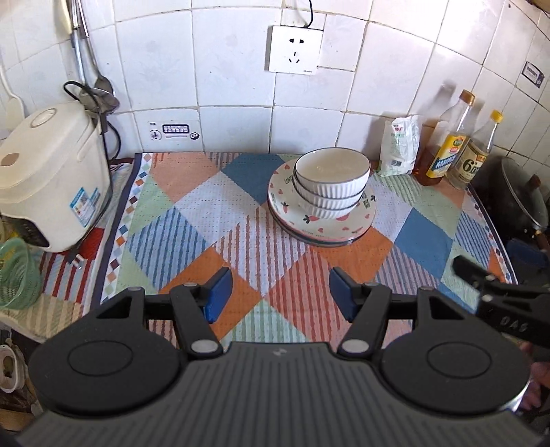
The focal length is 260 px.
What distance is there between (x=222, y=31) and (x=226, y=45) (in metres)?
0.028

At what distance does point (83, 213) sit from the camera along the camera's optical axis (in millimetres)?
372

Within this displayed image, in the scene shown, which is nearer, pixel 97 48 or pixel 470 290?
pixel 97 48

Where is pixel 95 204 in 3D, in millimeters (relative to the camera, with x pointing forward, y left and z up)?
(405, 351, 17)

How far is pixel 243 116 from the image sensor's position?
1.636 ft

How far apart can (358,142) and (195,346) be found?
580mm

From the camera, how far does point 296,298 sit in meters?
0.384

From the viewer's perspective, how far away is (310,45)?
37.6 centimetres

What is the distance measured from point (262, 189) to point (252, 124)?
140 mm

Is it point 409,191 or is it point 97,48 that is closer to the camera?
point 97,48

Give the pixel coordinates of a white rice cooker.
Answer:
(47, 179)

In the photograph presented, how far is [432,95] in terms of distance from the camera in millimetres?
447

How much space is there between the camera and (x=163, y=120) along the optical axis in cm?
48.5

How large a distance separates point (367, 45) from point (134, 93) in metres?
0.462

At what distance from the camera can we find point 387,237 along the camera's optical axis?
0.465 meters

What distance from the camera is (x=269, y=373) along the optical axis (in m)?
0.051

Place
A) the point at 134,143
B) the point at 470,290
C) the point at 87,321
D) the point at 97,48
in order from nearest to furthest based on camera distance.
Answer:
the point at 87,321, the point at 97,48, the point at 470,290, the point at 134,143

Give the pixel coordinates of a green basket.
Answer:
[15,275]

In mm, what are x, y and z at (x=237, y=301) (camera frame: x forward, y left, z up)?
(373, 62, -134)
